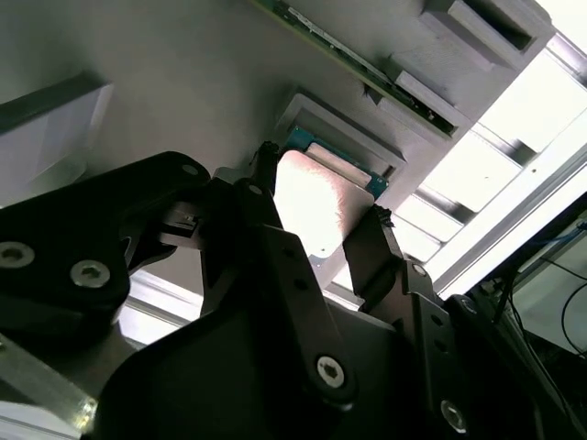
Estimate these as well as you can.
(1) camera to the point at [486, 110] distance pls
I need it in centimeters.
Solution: ~15.4 centimeters
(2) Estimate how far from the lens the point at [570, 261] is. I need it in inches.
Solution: ~42.1 inches
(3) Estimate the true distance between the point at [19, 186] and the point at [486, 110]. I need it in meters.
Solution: ~0.184 meters
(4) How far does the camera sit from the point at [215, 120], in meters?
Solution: ~0.161 meters
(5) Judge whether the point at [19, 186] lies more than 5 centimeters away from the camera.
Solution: yes
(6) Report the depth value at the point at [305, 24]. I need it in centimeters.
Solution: ~13.1 centimeters
